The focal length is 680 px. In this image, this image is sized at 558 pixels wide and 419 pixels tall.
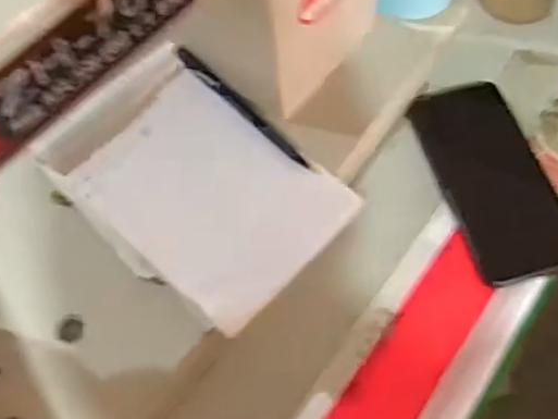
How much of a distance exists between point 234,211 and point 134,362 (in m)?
0.113

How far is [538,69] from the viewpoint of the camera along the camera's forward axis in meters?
0.566

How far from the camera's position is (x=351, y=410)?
45.2cm

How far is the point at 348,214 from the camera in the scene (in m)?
0.458

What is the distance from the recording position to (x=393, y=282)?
0.486 meters

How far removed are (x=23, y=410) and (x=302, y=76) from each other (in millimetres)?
272

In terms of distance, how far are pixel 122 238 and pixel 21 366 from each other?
0.314 ft

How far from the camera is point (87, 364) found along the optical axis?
42.0 centimetres

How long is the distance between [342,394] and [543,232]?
188 mm

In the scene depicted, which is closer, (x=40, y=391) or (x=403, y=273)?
(x=40, y=391)

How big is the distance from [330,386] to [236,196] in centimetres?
13.9

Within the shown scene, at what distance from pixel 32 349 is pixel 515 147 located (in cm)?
37.5

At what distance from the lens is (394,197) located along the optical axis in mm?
515

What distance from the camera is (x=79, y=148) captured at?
0.479m

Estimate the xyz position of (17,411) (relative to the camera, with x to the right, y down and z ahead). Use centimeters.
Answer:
(-15.0, 11.5, 40.8)

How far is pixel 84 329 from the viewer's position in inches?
16.85

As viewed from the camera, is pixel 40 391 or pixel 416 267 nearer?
pixel 40 391

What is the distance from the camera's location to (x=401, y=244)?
497mm

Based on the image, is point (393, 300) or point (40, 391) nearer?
point (40, 391)

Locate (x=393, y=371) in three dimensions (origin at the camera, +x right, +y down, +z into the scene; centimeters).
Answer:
(7.6, 10.6, 46.3)

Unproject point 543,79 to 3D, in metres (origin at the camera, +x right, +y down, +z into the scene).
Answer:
(0.223, -0.110, 0.561)
